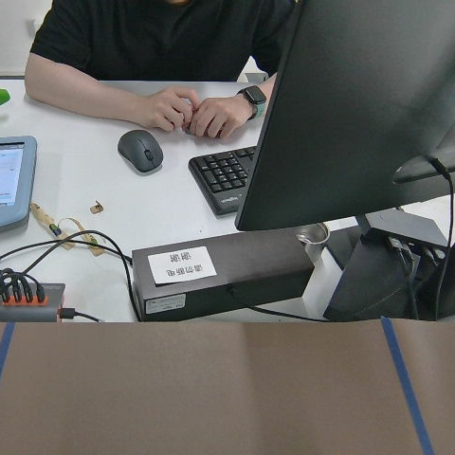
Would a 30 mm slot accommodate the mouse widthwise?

no

